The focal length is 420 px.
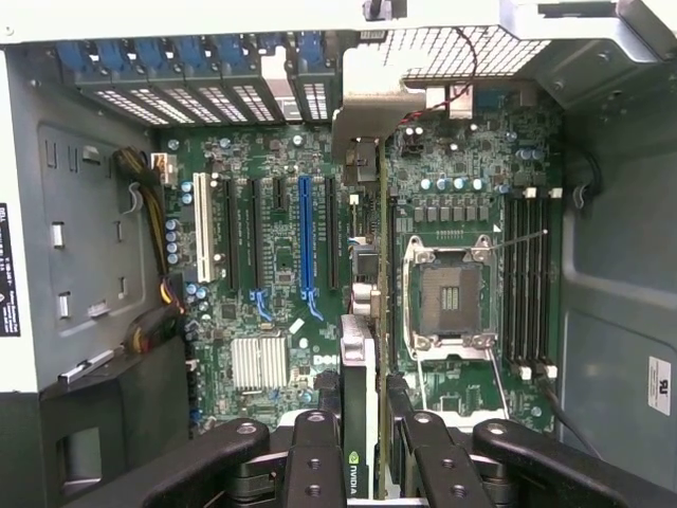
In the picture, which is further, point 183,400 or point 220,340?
point 220,340

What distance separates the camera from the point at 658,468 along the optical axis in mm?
234

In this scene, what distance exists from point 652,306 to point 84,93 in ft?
1.158

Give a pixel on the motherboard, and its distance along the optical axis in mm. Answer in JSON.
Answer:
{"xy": [275, 264], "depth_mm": 340}

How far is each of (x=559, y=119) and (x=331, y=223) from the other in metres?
0.198

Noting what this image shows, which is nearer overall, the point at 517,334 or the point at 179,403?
the point at 179,403

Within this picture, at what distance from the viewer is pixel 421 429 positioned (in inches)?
4.06

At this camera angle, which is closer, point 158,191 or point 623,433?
point 623,433

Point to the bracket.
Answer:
(365, 112)

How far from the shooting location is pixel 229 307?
13.48 inches

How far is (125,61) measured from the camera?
217mm

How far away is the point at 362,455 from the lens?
0.131 meters

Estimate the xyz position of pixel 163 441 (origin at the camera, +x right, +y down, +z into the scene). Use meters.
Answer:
(-0.121, 0.127, 0.287)

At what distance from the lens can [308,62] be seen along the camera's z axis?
0.219 meters

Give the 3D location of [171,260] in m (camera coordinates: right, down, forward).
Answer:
(-0.134, 0.001, 0.335)

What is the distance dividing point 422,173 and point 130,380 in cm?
25.3

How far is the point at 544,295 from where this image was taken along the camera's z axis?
1.107ft

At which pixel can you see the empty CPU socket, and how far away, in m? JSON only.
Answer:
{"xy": [449, 291], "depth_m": 0.340}

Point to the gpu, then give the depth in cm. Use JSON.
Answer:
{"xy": [361, 382], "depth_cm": 13.3}

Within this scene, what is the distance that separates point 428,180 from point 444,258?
64mm

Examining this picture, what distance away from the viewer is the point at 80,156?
0.794 feet
